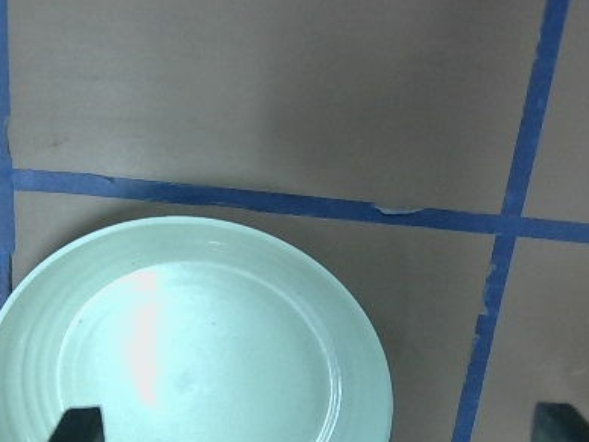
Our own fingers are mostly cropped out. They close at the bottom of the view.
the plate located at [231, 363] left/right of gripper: left
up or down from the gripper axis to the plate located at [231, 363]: down
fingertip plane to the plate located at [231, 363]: 18.5cm
